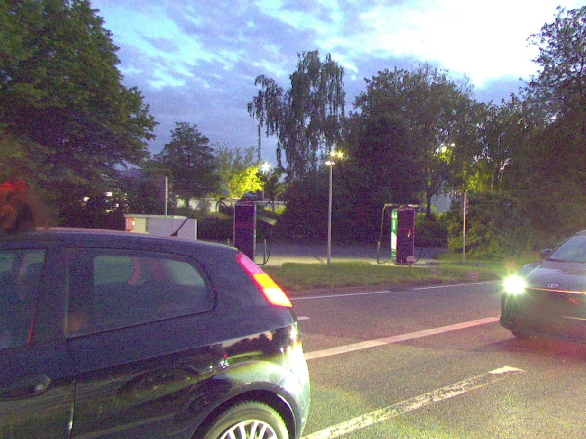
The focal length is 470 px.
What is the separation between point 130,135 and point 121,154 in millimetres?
1788

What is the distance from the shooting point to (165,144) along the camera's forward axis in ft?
158

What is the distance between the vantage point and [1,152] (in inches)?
770

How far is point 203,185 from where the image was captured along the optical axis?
47.8m

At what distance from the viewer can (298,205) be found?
3524 centimetres

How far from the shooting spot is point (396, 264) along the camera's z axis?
17.5 meters

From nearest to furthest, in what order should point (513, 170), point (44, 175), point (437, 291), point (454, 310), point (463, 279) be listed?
point (454, 310), point (437, 291), point (463, 279), point (44, 175), point (513, 170)

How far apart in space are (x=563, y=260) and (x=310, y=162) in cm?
2966

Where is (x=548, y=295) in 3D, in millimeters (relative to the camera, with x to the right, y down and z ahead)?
(3152, 899, 5521)

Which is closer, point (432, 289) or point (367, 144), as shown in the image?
point (432, 289)

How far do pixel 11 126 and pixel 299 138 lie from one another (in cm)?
1861

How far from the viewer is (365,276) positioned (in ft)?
44.7

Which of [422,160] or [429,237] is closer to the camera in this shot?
[422,160]

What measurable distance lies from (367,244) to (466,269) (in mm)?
18286

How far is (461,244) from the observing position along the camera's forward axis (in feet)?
73.8

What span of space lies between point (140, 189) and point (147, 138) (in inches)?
551

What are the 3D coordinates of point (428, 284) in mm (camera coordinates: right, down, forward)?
(3834, 1772, 12990)

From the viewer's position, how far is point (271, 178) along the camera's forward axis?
5679cm

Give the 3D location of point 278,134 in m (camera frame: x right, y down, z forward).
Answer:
(-0.98, -6.17, 36.22)

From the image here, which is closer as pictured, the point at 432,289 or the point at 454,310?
the point at 454,310

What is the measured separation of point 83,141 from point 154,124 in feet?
12.0

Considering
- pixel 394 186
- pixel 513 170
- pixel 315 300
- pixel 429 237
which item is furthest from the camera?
pixel 513 170

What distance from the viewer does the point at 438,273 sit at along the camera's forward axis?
1527 cm
